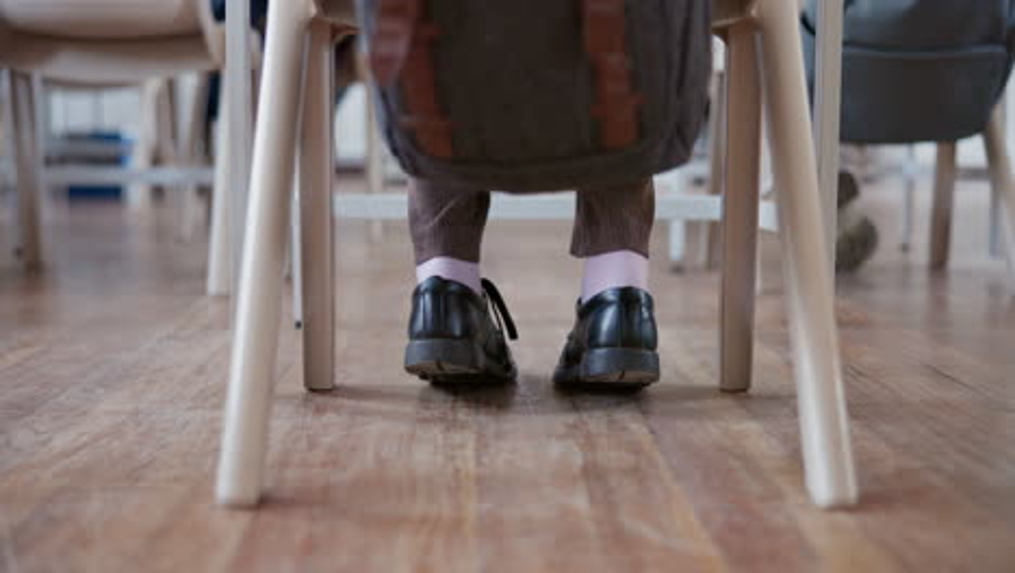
Question: Quick one: is the black leather shoe near x=458, y=333 under 0.2 meters wide?
A. No B. Yes
Answer: B. Yes

Question: Estimate depth: the white chair leg near x=738, y=211.
A. 0.24 meters B. 0.42 meters C. 1.32 meters D. 0.74 meters
Answer: C. 1.32 meters

Question: What's the distance from my viewpoint to the shoe sole near x=452, y=363?
A. 2.69 meters B. 1.26 meters
Answer: B. 1.26 meters

Question: Determine whether the white chair leg near x=738, y=211 is narrower than 0.01 meters.
A. No B. Yes
Answer: A. No

